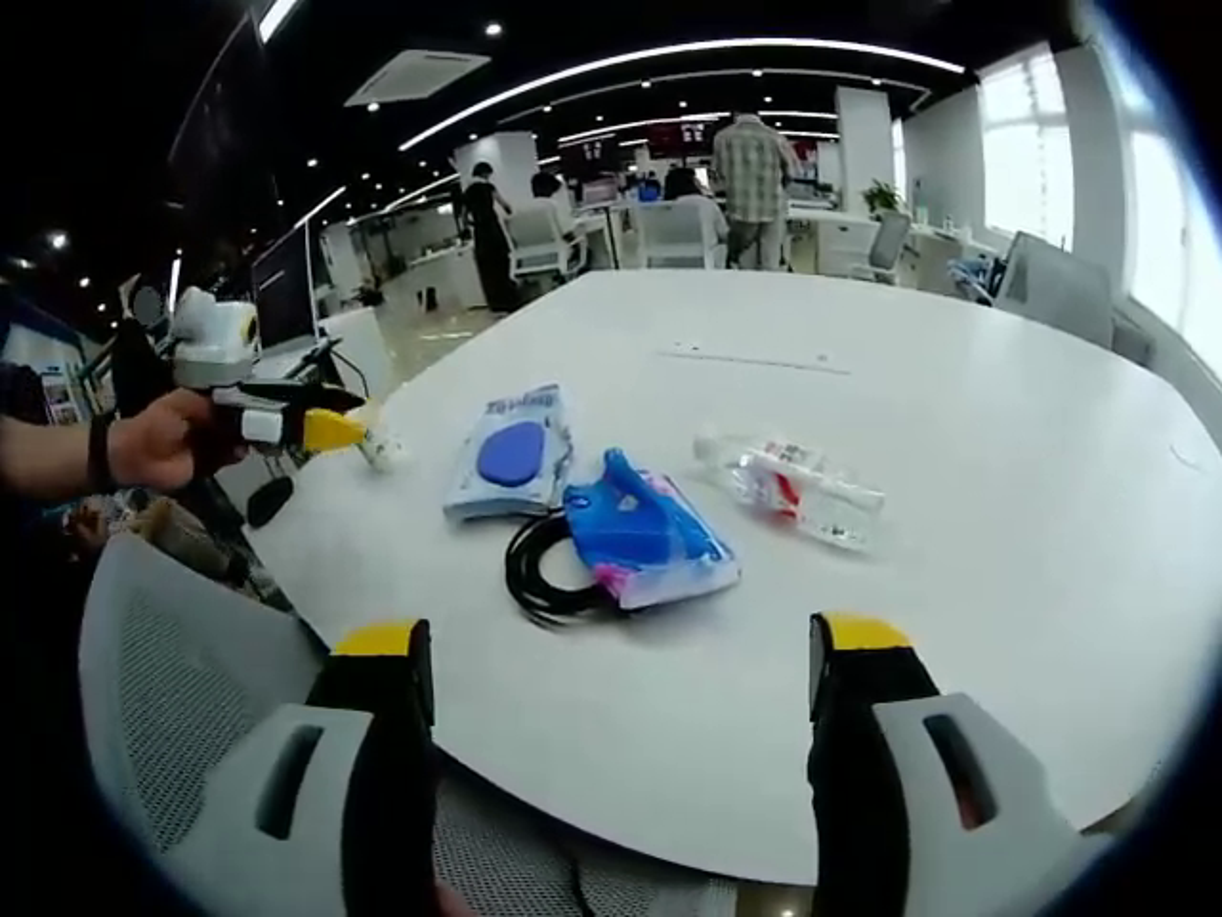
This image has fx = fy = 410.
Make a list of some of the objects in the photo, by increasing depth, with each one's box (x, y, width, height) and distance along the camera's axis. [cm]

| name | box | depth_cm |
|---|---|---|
| black coiled cable | [506, 512, 111, 115] | 26.9 |
| blue plastic package | [563, 449, 178, 160] | 27.6 |
| clear plastic bottle | [693, 432, 191, 118] | 28.8 |
| blue plastic package | [443, 384, 130, 136] | 41.0 |
| gray mesh chair | [850, 212, 61, 73] | 174.6 |
| green potted plant | [861, 180, 42, 38] | 226.4 |
| gray mesh chair | [636, 201, 90, 68] | 232.7 |
| black computer monitor | [647, 120, 71, 39] | 240.2 |
| gray mesh chair | [504, 201, 84, 78] | 274.9 |
| black computer monitor | [559, 136, 62, 45] | 287.7 |

